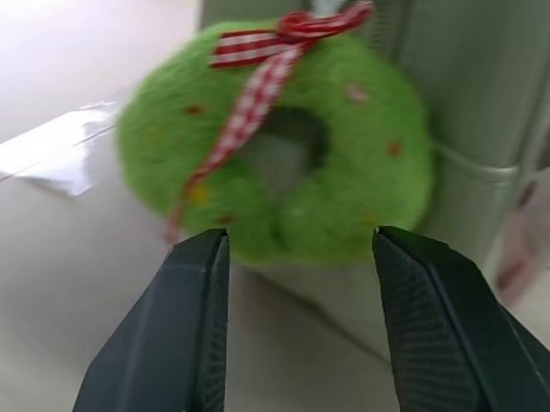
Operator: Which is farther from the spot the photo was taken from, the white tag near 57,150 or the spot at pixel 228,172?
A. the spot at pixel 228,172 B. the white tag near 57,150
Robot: B.
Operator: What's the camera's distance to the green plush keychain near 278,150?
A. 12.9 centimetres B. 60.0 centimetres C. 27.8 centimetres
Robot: A.
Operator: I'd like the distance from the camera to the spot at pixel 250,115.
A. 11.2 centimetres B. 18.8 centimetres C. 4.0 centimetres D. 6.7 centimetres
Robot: A.
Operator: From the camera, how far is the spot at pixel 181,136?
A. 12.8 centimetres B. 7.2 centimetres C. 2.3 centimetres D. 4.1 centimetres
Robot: A.
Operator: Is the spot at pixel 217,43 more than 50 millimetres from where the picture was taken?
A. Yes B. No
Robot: A.
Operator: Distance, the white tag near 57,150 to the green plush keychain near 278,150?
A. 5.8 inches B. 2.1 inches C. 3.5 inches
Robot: A.
